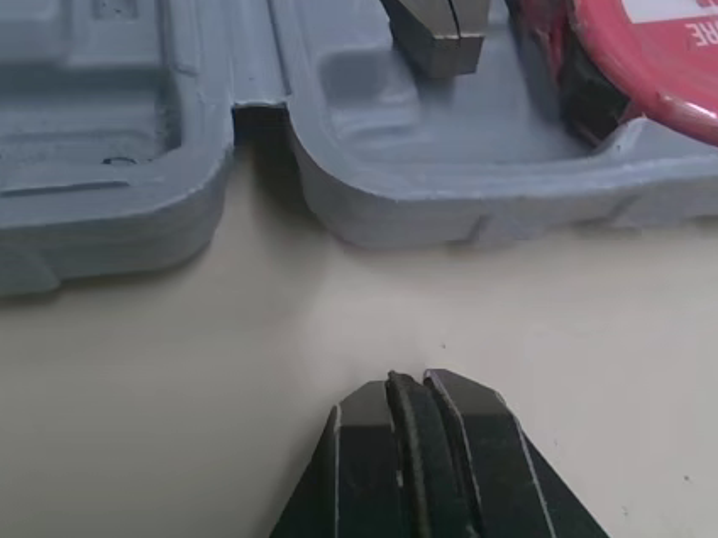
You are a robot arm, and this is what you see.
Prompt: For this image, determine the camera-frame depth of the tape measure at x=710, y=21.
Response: 117mm.

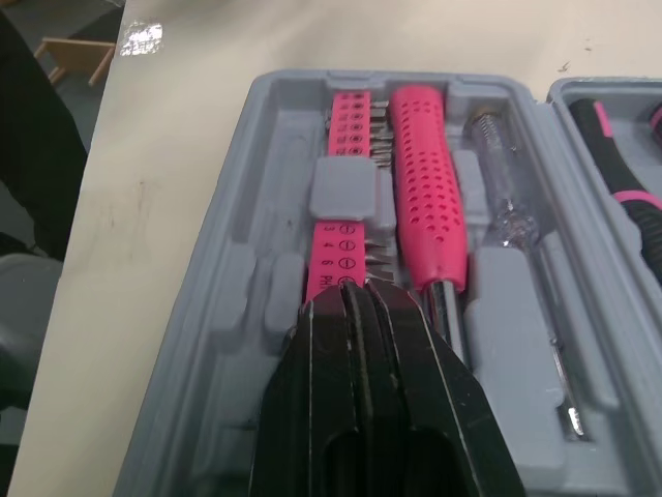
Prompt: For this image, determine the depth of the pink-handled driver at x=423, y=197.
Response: 134mm.

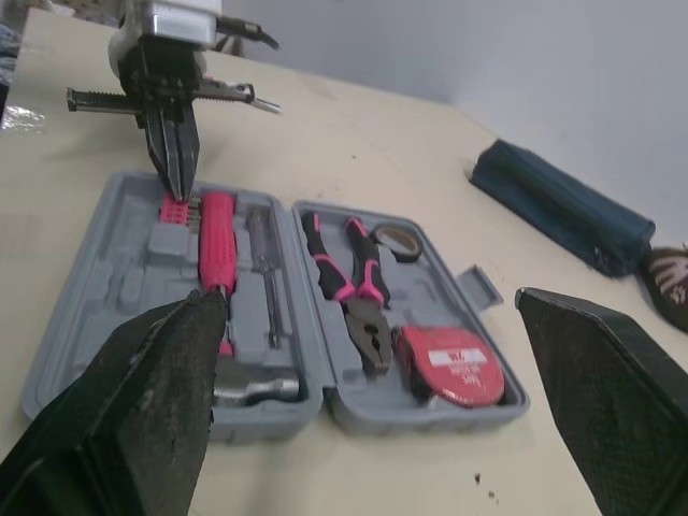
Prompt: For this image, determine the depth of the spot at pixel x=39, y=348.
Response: 175mm.

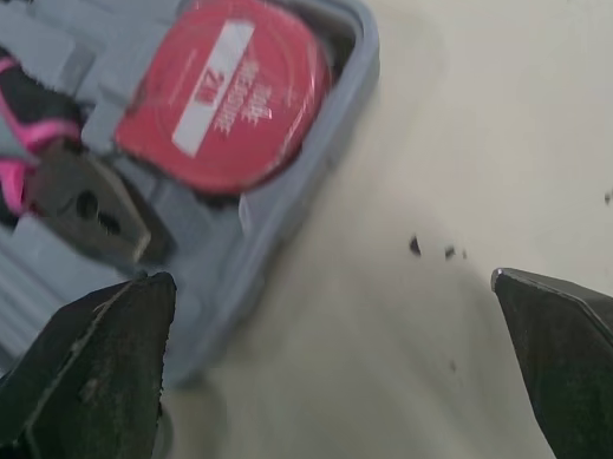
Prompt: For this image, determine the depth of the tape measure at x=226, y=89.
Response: 130mm.

